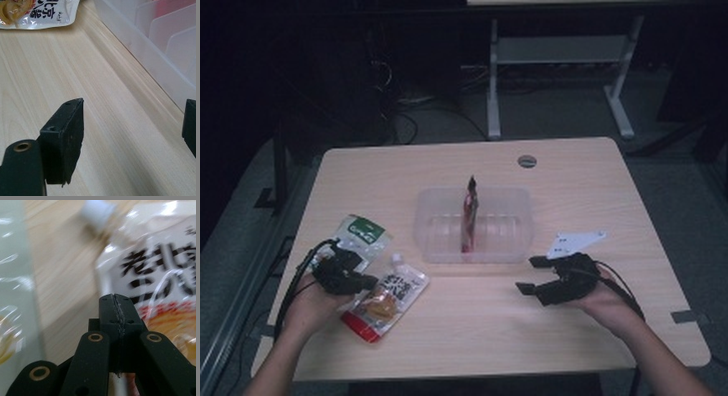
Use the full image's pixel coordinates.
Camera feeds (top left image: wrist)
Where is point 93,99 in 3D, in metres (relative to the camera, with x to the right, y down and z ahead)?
(-0.004, 0.002, 0.191)

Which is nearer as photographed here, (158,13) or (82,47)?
(158,13)

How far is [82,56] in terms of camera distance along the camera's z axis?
0.755ft

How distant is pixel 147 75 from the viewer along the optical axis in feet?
0.65

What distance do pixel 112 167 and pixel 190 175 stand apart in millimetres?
62

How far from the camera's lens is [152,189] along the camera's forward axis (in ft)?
0.45

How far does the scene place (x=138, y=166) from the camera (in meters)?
0.15

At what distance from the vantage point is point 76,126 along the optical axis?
0.277 feet

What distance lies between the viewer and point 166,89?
17.2cm

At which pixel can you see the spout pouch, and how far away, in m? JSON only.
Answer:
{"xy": [26, 11], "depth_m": 0.272}

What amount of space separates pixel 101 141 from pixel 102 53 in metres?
0.11

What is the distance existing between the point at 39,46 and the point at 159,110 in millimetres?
178

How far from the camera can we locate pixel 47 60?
23.5 cm

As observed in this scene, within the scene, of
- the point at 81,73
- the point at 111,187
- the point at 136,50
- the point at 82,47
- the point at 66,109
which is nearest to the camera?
the point at 66,109

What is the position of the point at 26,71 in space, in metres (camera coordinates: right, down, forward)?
(-0.085, -0.031, 0.229)

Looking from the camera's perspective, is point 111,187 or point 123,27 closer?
point 111,187

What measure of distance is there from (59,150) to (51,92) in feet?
0.47

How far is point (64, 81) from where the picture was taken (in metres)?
0.21
